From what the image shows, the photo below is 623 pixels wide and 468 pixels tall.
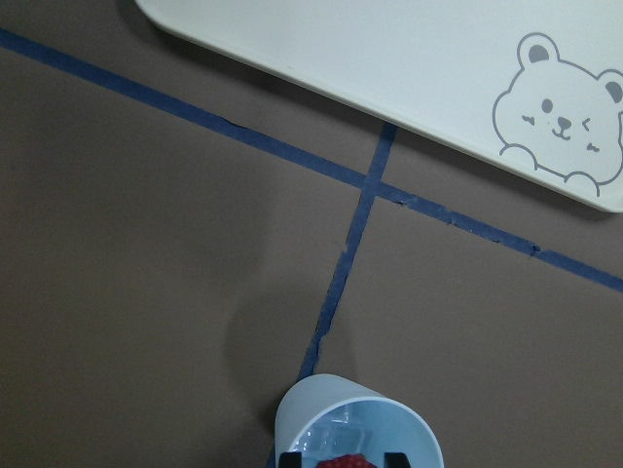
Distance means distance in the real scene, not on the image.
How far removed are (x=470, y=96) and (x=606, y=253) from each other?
0.502ft

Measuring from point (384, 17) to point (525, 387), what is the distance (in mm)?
267

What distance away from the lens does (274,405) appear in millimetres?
274

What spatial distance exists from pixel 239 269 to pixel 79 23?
0.557 ft

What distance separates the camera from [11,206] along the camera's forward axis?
24.9cm

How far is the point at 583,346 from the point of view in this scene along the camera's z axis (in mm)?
321

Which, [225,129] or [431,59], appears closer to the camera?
[225,129]

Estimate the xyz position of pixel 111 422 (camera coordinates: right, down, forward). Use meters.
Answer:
(-0.113, 0.105, 0.255)

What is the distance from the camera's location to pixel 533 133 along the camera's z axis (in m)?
0.319

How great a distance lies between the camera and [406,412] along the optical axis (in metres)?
0.212

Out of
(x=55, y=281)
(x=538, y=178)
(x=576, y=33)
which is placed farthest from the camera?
(x=576, y=33)

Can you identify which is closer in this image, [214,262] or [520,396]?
[214,262]

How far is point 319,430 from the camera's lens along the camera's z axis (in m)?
0.270

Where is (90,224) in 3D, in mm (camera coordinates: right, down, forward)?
(-126, -7, 257)

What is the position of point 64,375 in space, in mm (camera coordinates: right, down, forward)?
(-137, 77, 251)

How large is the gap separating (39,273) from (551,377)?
33.3cm

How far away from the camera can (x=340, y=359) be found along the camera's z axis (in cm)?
28.4

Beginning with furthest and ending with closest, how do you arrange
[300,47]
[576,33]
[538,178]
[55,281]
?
[576,33] > [538,178] > [300,47] > [55,281]

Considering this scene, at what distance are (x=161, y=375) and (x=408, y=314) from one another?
0.156 meters

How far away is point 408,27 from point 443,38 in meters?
0.026

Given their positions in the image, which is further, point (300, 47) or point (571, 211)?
point (571, 211)

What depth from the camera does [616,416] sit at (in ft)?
1.064

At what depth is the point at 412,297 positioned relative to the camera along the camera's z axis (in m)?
0.295
